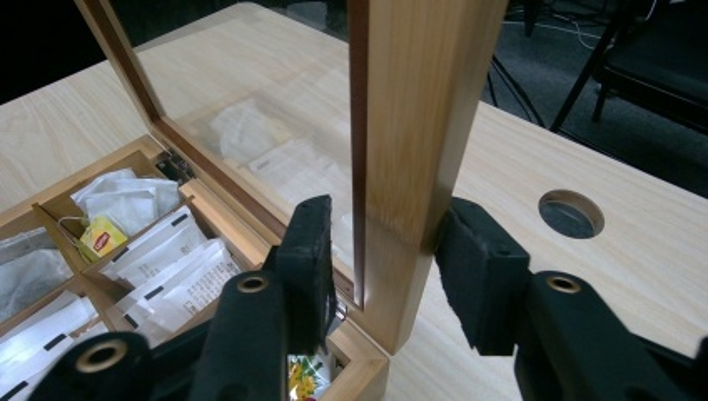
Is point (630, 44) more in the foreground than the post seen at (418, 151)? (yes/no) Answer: no
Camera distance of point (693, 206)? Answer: 29.4 centimeters
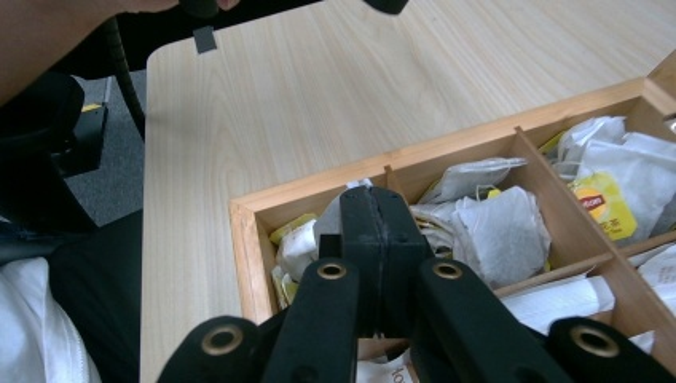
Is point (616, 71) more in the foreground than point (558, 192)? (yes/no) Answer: no
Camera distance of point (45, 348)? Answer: 23.7 centimeters
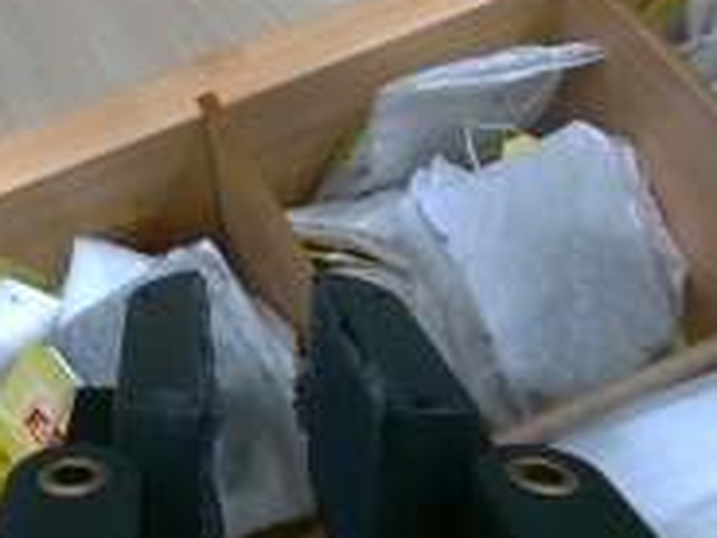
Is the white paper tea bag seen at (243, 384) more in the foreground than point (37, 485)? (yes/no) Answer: no
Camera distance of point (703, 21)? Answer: 16.4 centimeters
